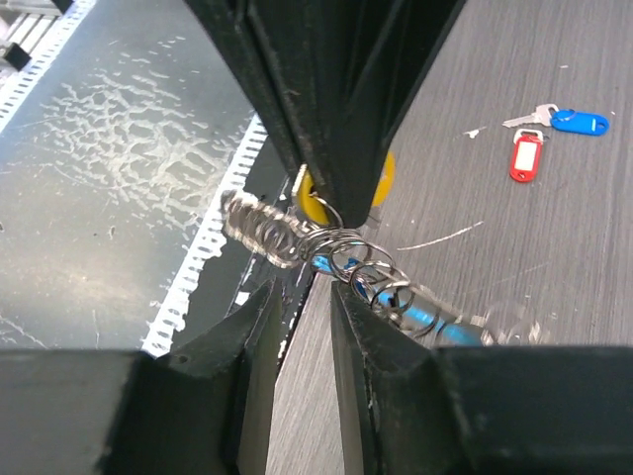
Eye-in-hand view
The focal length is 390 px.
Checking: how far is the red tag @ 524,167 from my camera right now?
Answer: Looks like 35.4 centimeters.
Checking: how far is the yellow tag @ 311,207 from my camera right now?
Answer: Looks like 11.4 centimeters.
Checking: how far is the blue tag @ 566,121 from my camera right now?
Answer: Looks like 36.5 centimeters.
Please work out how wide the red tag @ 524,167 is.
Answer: 2.3 centimeters wide.
